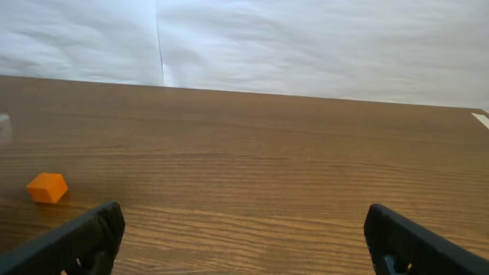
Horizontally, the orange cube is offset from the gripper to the left.
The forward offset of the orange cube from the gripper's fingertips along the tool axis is 160 millimetres.
